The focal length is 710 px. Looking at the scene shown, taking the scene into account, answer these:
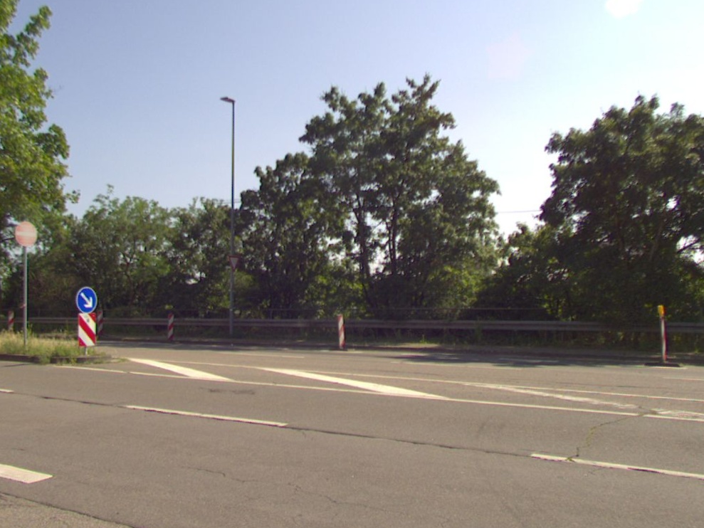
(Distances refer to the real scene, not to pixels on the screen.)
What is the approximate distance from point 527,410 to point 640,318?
51.4 feet

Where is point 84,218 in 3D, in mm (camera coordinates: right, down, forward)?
(-14345, -2384, 36954)

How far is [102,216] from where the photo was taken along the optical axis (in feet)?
123

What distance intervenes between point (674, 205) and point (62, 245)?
31.5 meters

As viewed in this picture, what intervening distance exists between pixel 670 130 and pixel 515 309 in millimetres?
7573

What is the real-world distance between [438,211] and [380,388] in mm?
17071

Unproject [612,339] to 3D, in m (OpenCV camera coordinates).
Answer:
(8.18, 2.34, 23.29)

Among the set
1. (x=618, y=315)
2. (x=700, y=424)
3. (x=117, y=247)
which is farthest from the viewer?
(x=117, y=247)

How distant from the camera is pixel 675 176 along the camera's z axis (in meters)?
21.6

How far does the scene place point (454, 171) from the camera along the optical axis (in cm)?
2928

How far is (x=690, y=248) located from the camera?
82.0ft

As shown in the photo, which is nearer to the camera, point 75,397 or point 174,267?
point 75,397

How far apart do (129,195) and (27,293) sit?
11741 mm

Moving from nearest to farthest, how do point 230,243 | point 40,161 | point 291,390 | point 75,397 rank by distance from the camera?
point 75,397 < point 291,390 < point 40,161 < point 230,243

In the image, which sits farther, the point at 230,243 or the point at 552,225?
the point at 230,243

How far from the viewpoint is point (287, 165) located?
105ft

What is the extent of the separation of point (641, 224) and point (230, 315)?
1877 cm

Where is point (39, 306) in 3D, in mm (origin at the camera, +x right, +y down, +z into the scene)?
(-17644, 2318, 38551)

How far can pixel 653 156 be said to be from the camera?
868 inches

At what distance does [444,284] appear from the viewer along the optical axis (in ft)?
92.5

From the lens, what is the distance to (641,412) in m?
8.84

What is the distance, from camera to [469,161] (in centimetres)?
2996

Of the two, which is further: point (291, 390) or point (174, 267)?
point (174, 267)
